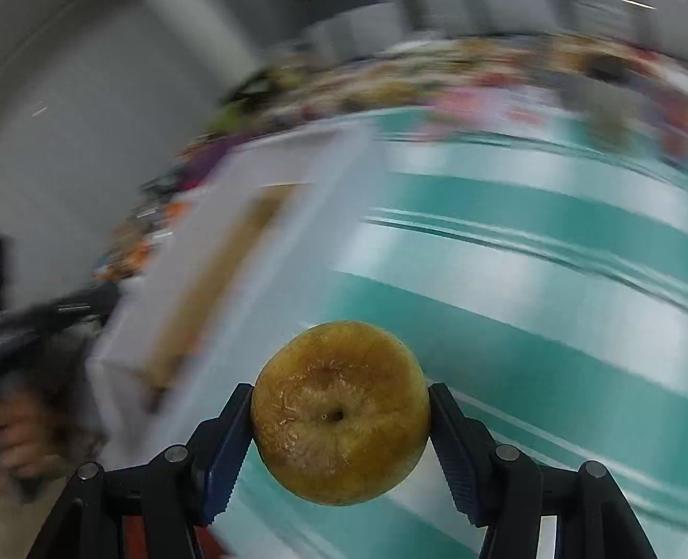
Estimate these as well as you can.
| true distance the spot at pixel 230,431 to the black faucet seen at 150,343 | not visible |
| distance from camera to the green checked cloth seen at 570,312 | 22.8cm |
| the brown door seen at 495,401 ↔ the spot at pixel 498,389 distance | no brown door in view |
| the yellow fruit seen at 340,411 range from camera | 9.5cm |
